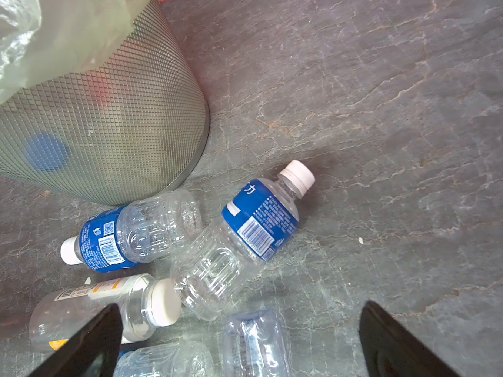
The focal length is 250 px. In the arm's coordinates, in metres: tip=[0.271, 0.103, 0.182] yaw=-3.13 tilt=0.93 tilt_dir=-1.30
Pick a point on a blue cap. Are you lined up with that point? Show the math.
Blue cap: at (46, 153)
Where the gripper would land if lowered vertically: (291, 303)
Gap right in the image ~ -0.173 m
Gap up in the image ~ 0.109 m
Image right, in the arm's axes = (cos(yaw), sin(yaw)) = (cos(-3.13), sin(-3.13)) = (-1.000, -0.012)
Image up, in the arm's axes = (-sin(yaw), cos(yaw)) = (0.012, -1.000)
Move = gap right * image right + gap up * image up = -0.173 * (-1.000, -0.012) + 0.109 * (0.012, -1.000) = (0.174, -0.107) m
Goal = tip + move = (0.271, 0.103) + (0.174, -0.107) = (0.445, -0.004) m
Distance to move = sqrt(0.174**2 + (-0.107)**2) = 0.204 m
Lined up (within 0.02 m)? 0.204 >= 0.02, so no
